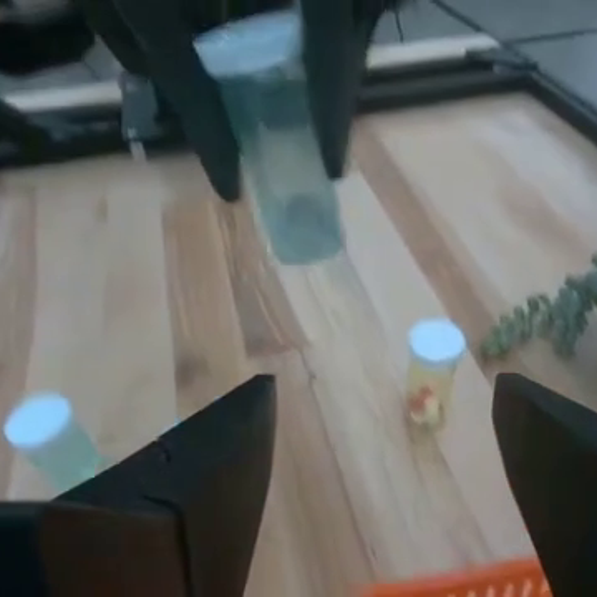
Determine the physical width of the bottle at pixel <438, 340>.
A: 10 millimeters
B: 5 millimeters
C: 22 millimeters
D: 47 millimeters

C

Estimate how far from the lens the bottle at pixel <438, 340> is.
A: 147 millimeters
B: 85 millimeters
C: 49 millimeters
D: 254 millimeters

D

